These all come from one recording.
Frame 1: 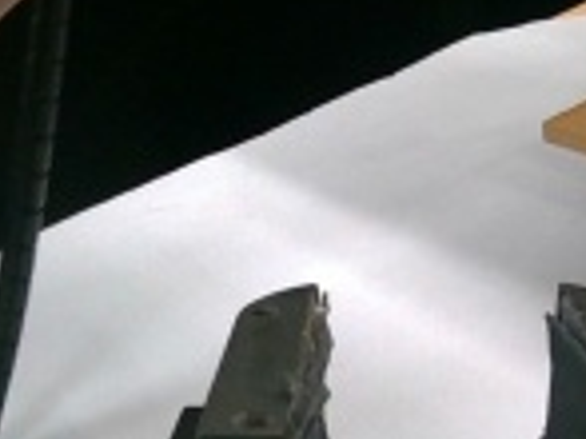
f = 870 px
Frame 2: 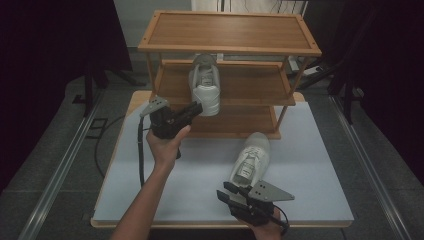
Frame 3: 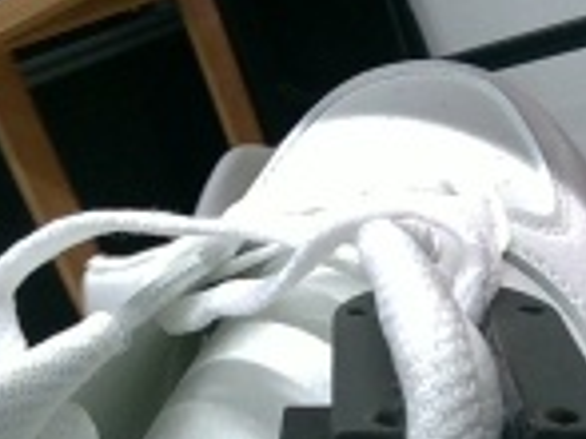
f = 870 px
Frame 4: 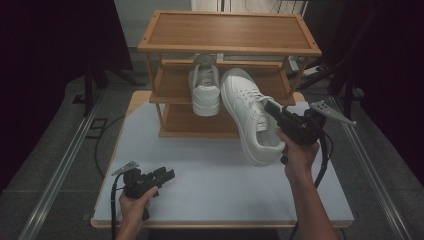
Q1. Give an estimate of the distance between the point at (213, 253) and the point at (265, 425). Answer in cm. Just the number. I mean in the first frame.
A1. 34

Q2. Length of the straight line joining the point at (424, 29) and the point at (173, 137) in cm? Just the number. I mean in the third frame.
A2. 64

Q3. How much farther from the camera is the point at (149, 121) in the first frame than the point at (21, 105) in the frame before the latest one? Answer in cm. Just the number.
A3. 92

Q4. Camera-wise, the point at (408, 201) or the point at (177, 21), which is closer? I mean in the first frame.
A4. point at (408, 201)

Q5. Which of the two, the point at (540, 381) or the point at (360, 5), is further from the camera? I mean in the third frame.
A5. point at (360, 5)

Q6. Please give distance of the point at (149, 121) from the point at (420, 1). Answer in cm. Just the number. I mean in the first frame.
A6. 51

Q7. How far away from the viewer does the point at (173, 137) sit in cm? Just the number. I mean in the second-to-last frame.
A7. 161

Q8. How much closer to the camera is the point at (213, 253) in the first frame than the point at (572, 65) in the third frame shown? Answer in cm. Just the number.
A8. 138

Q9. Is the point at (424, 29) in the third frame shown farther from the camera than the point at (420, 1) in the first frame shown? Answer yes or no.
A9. Yes.

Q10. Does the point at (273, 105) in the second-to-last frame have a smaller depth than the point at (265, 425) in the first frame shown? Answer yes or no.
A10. No.

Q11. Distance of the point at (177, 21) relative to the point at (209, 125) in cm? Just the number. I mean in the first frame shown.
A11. 16

